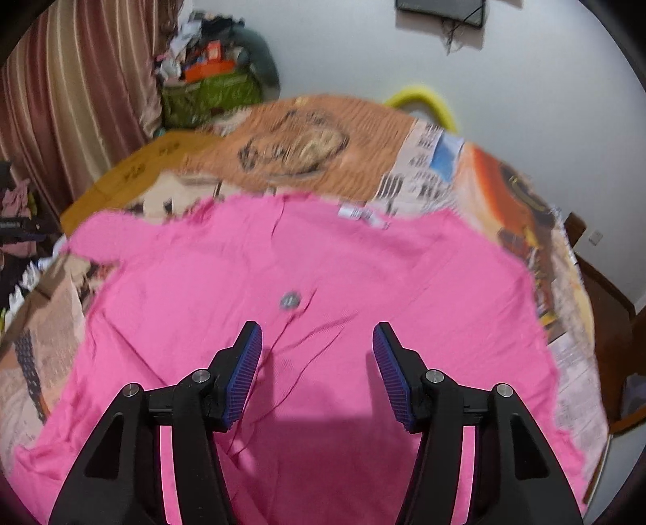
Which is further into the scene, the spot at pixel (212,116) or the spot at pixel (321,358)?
spot at pixel (212,116)
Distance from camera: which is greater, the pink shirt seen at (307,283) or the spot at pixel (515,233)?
spot at pixel (515,233)
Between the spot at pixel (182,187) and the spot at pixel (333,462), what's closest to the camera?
spot at pixel (333,462)
